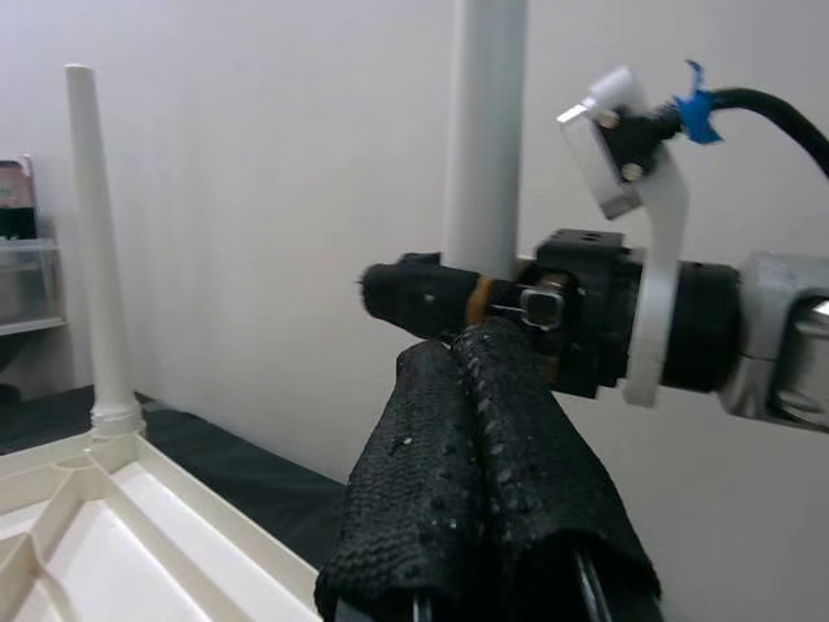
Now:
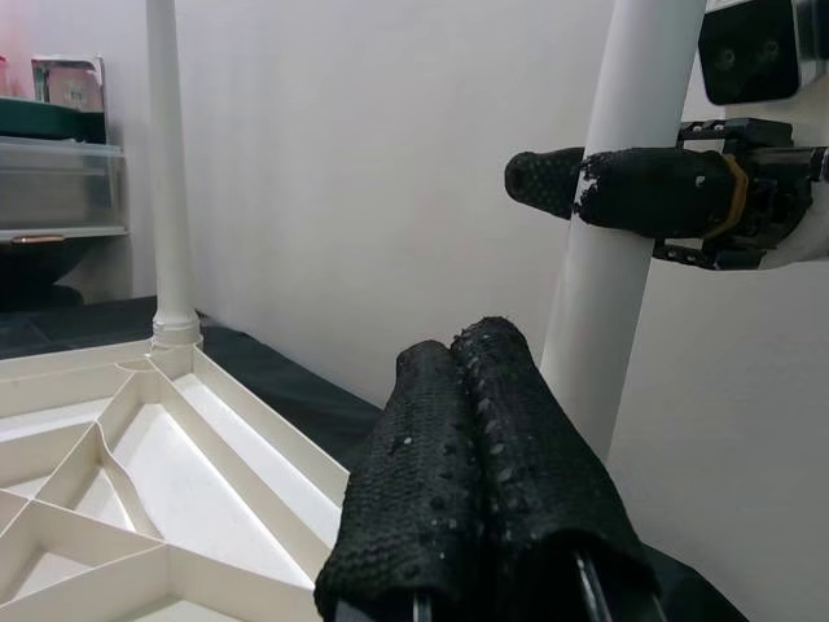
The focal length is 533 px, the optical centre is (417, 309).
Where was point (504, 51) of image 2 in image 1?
[409, 130]
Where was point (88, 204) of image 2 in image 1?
[22, 299]
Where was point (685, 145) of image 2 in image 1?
moved
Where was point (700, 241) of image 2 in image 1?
moved
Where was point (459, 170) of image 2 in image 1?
[380, 240]
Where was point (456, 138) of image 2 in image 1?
[375, 210]
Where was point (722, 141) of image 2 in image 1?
moved
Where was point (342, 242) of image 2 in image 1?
[279, 316]
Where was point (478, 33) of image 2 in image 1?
[384, 115]
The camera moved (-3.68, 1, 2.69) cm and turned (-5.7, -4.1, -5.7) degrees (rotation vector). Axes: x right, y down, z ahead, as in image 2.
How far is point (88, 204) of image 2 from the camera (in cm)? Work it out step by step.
Match in image 1: (22, 299)
Lens distortion: small
Without the rotation = (22, 299) rotated by (5.7, 4.1, 5.7) degrees = (80, 212)
Parallax in x = 80 - 88 = -8 px, too small to triangulate
Depth by eye: about 100.7 cm
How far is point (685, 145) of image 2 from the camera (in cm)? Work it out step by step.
Match in image 1: it moved, so can't triangulate
Depth by eye: about 21.8 cm
